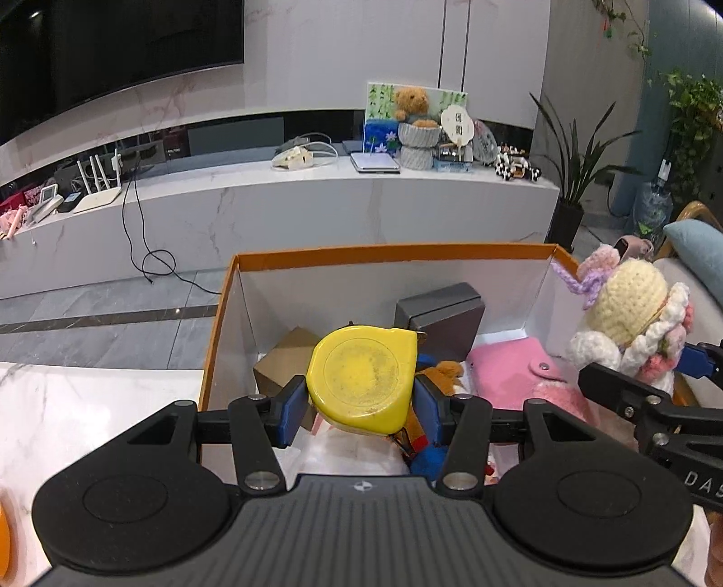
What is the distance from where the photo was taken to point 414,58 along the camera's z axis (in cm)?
98.9

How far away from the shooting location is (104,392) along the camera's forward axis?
26.2 centimetres

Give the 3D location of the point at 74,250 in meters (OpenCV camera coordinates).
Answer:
(-1.092, -0.196, 0.922)

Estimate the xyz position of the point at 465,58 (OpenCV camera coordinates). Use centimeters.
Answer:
(39.6, -93.4, 100.2)

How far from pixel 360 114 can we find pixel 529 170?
0.695 meters

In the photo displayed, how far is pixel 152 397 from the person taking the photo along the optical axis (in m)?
0.269

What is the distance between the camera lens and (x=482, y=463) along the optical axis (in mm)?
66

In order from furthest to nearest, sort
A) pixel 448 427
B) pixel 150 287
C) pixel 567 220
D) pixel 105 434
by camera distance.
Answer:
pixel 567 220 > pixel 150 287 > pixel 105 434 > pixel 448 427

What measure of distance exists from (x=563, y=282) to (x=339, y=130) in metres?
1.165

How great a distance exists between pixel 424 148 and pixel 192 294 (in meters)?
0.934

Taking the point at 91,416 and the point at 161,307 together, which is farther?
the point at 161,307

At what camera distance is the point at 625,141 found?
4.254ft

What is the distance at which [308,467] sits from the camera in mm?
169

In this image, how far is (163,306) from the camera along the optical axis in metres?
0.964

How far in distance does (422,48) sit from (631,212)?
5.276ft

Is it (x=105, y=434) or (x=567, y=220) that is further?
(x=567, y=220)

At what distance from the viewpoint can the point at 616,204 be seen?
1.548 metres
